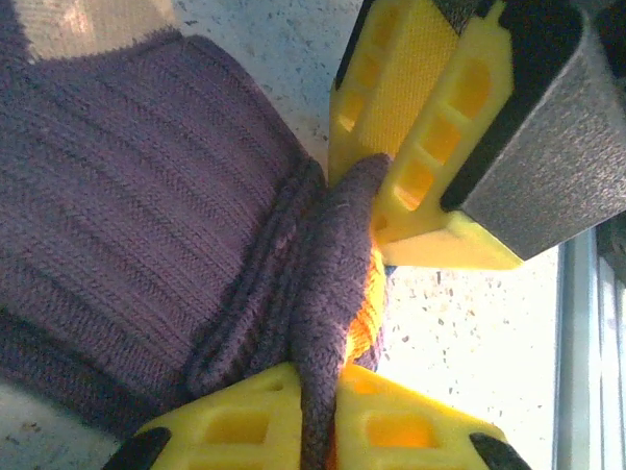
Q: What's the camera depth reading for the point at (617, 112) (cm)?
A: 7.3 cm
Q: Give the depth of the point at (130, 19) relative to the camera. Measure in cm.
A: 10.7 cm
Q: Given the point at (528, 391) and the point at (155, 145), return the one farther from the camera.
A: The point at (528, 391)
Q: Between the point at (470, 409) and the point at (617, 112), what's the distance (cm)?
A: 12.2 cm
